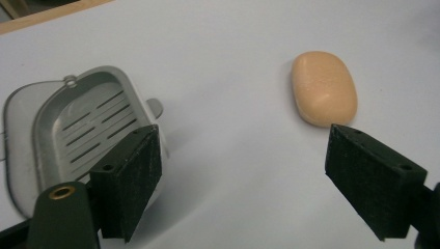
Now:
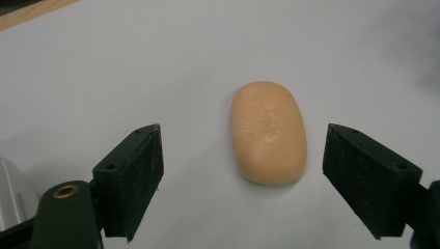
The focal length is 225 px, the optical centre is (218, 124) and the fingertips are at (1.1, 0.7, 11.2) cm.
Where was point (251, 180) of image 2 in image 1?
[311, 120]
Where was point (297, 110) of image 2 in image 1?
[347, 71]
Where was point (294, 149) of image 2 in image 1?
[347, 97]
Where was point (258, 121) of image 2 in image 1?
[318, 75]
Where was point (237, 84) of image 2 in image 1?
[295, 53]
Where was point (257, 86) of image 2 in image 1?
[314, 53]
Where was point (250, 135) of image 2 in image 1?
[312, 85]
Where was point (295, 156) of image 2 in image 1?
[349, 102]
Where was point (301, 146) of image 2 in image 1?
[353, 96]
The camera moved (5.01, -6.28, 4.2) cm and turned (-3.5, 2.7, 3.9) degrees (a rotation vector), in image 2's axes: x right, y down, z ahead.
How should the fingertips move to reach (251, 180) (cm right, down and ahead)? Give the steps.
Match in image 1: (311, 120)
Lens distortion: small
With the camera's turn undone = (311, 120) rotated by (3.5, -2.7, -3.9) degrees = (298, 101)
Shift in y = 101 - 180 = -79 px
Pixels from centre = 101 - 124 = -23 px
Depth = (focal length * move down - pixels from centre * move ahead) / shift = (225 * (-6.28) - (-23) * 4.2) / (-79) = (-1413 - (-96.6)) / (-79) = -1316.4 / (-79) = 16.7 cm
Right of the camera = (x - centre x) * depth / focal length = (251 - 218) * 16.7 / 225 = 2.4 cm
Down from the camera = (y - centre y) * depth / focal length = (180 - 124) * 16.7 / 225 = 4.2 cm
From the fingertips = (right, down, depth) - fingertips = (2.4, 4.2, 16.7) - (1.1, 0.7, 11.2) = (1.3, 3.5, 5.5) cm
Is that point where the fingertips would close? no
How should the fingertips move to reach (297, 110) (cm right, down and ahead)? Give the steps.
Match in image 1: (347, 71)
Lens distortion: small
With the camera's turn undone = (347, 71) rotated by (3.5, -2.7, -3.9) degrees = (331, 50)
Shift in y = 50 - 110 = -60 px
Pixels from centre = 50 - 124 = -74 px
Depth = (focal length * move down - pixels from centre * move ahead) / shift = (225 * (-6.28) - (-74) * 4.2) / (-60) = (-1413 - (-310.8)) / (-60) = -1102.2 / (-60) = 18.4 cm
Right of the camera = (x - centre x) * depth / focal length = (297 - 218) * 18.4 / 225 = 6.5 cm
Down from the camera = (y - centre y) * depth / focal length = (110 - 124) * 18.4 / 225 = -1.1 cm
From the fingertips = (right, down, depth) - fingertips = (6.5, -1.1, 18.4) - (1.1, 0.7, 11.2) = (5.4, -1.8, 7.2) cm
Is that point where the fingertips would close? no
